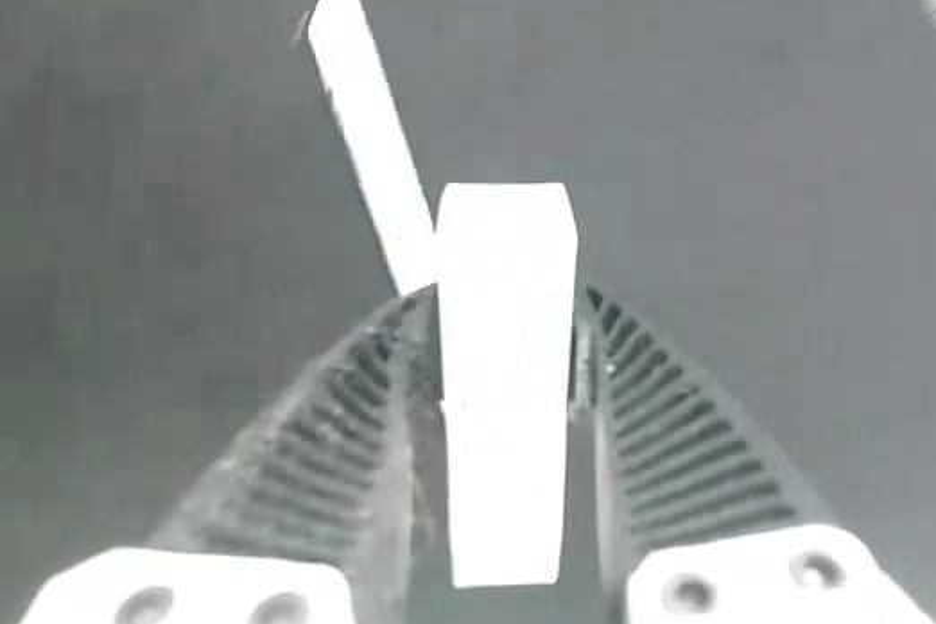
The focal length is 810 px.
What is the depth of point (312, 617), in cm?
7.3
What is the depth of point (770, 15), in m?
0.30
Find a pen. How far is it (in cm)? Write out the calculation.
Position in the image: (368, 131)
Edges: (346, 147), (402, 127)
Size in the image = sqrt((402 - 346)**2 + (147 - 127)**2) = 59 px
True size ~ 1.7 cm
Depth = focal length * true size / size in the image = 810 * 1.7 / 59 = 23.3 cm
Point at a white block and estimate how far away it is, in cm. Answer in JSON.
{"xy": [506, 409], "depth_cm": 12.6}
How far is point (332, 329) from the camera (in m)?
0.23
